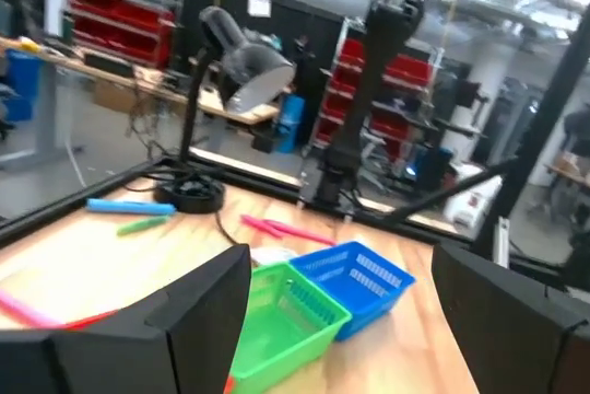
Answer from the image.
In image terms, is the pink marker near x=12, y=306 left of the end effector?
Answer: yes
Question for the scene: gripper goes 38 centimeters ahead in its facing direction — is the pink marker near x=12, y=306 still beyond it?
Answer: no
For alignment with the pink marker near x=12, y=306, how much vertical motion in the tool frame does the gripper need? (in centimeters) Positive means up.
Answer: -15.1
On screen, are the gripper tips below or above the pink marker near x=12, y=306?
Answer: above
